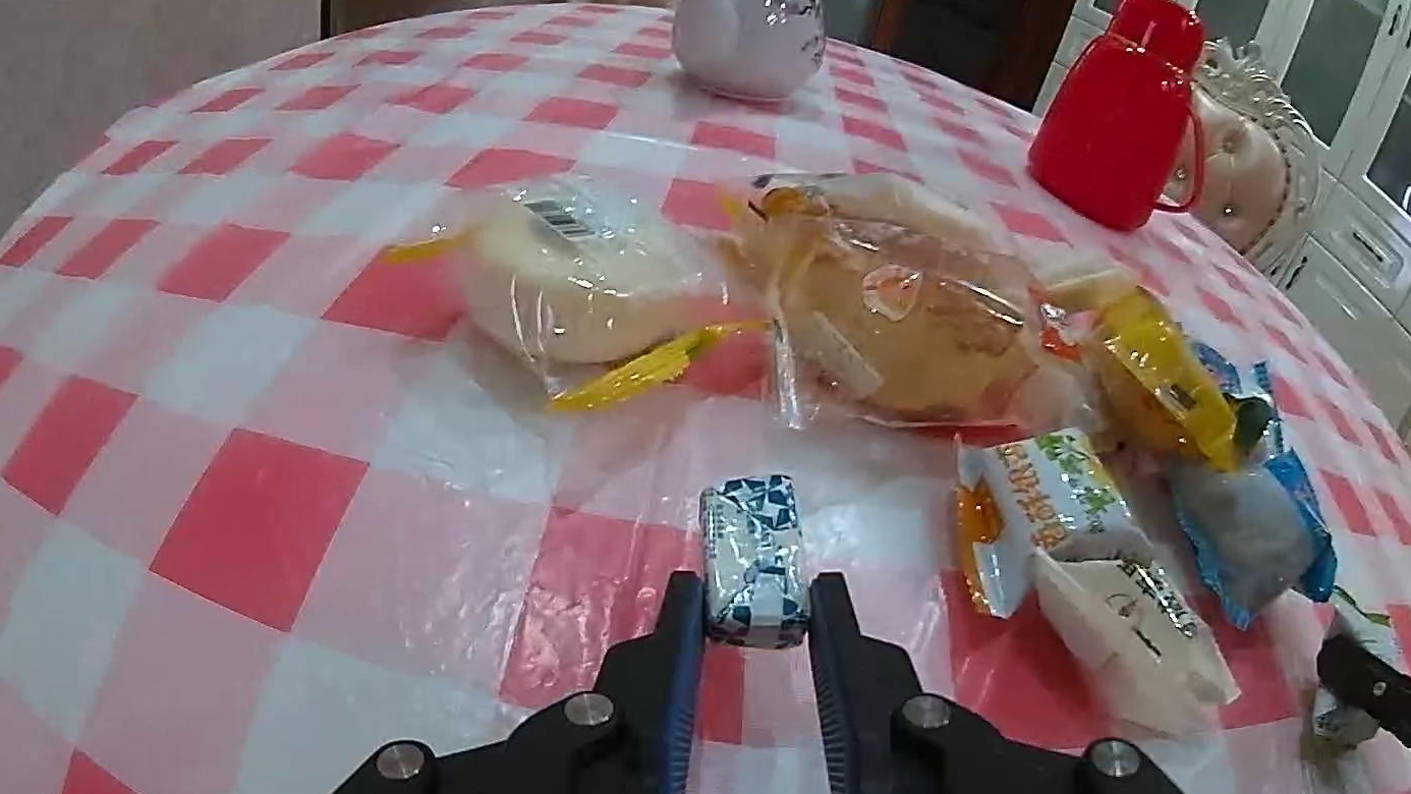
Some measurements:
If I crop a thin strip at a time from the right side, which of the red thermos jug at (1118, 108) or the white teapot at (751, 16) stays in the picture longer?
Answer: the white teapot
For a loop over y counting up from 0 in top-left-origin pixel coordinates, which is reached first, the small blue-and-white patterned snack bar at (751, 560) or the yellow packet at (1165, 378)?
Answer: the yellow packet
If the red thermos jug at (1118, 108) and the white teapot at (751, 16) were packed in a box in reverse order from how the photo shows them, which side would the red thermos jug at (1118, 108) be on, right or left?
Answer: left
Suppose the small blue-and-white patterned snack bar at (751, 560) is to be moved into the white-and-orange packet at (1049, 510)'s column of the photo. Is the needed shift toward the left?
Answer: no
Pushing it away from the image centre, which direction does the yellow packet at (1165, 378) go: left or right?
Answer: right
With two side-by-side cameras at this spot, which would have the smaller pixel offset between views: the white-and-orange packet at (1049, 510) or the red thermos jug at (1118, 108)?
Answer: the red thermos jug
